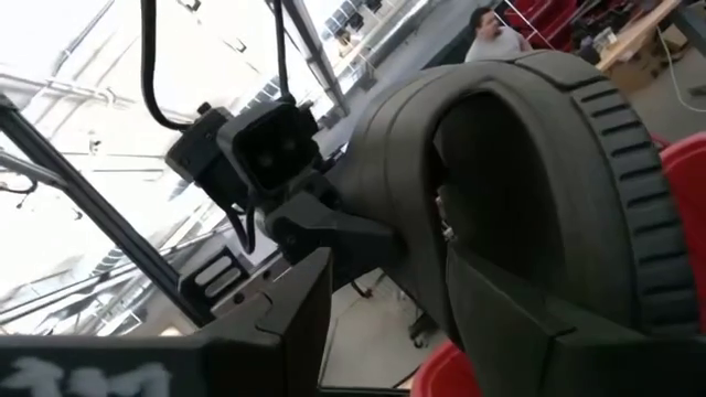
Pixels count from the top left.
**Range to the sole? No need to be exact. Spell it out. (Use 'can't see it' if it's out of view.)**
ten centimetres

